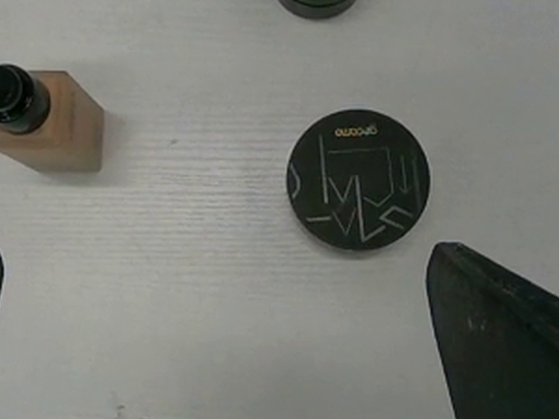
Prompt: If a vertical line is drawn on the image halfway between the patterned round black compact and the dark cap @ 2,94, is the dark cap @ 2,94 to its left or right?
Response: left

Prompt: Scanning upward from the bottom edge of the image, which of the dark cap @ 2,94 or the patterned round black compact do you hit last?
Response: the dark cap

Prompt: If this photo were rotated 90 degrees clockwise, would the patterned round black compact be below or above the dark cap @ 2,94?
Response: below

Prompt: If objects in the photo were listed from top to bottom, which of the dark cap @ 2,94 or the patterned round black compact would come later?
Response: the patterned round black compact

